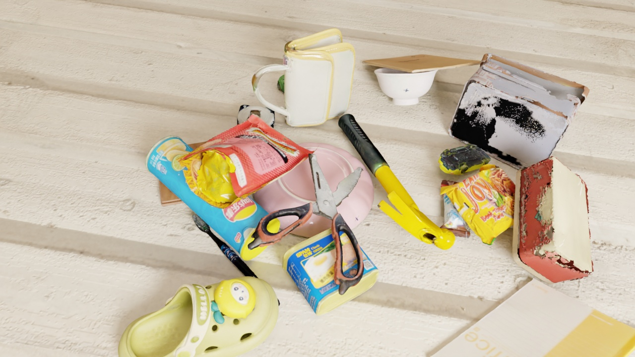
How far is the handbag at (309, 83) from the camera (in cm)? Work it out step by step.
Opposite edges: (252, 77), (353, 77)
Physical size across the view ≈ 17.2 cm
Size in the image = 353 - 252 = 101 px
Focal length ≈ 460 px
Distance = focal length · physical size / size in the image = 460 · 17.2 / 101 = 78.3 cm
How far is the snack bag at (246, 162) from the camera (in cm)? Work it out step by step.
Opposite edges: (191, 190), (283, 134)
Physical size across the view ≈ 15.2 cm
Size in the image = √((283 - 191)² + (190 - 134)²) = 108 px
Distance = focal length · physical size / size in the image = 460 · 15.2 / 108 = 64.7 cm
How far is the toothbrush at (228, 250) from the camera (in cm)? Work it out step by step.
Opposite edges: (193, 214), (253, 277)
Physical size across the view ≈ 11.9 cm
Size in the image = √((253 - 193)² + (277 - 214)²) = 87 px
Distance = focal length · physical size / size in the image = 460 · 11.9 / 87 = 62.9 cm
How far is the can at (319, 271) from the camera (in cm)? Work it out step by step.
Opposite edges: (308, 238), (352, 299)
Physical size across the view ≈ 9.9 cm
Size in the image = √((352 - 308)² + (299 - 238)²) = 75 px
Distance = focal length · physical size / size in the image = 460 · 9.9 / 75 = 60.7 cm
